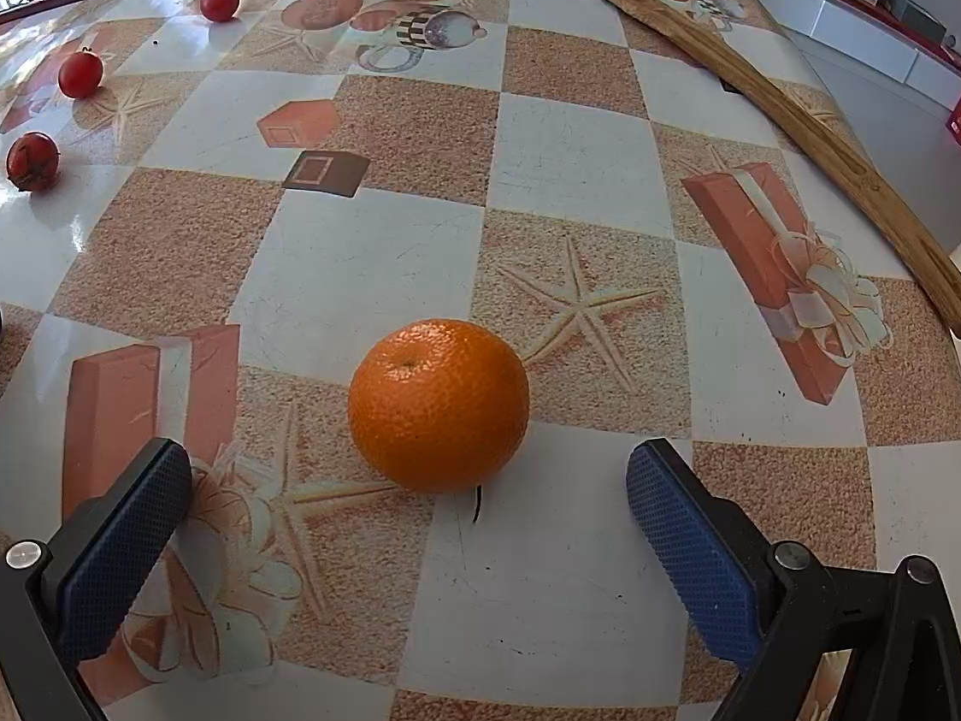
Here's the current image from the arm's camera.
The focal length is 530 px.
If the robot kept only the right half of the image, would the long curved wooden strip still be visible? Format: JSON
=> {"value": "yes"}
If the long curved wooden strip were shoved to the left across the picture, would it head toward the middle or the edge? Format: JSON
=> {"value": "the middle"}
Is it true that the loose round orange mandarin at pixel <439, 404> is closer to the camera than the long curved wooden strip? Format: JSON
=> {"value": "yes"}
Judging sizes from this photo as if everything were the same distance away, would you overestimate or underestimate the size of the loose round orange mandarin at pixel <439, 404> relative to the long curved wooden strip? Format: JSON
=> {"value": "overestimate"}
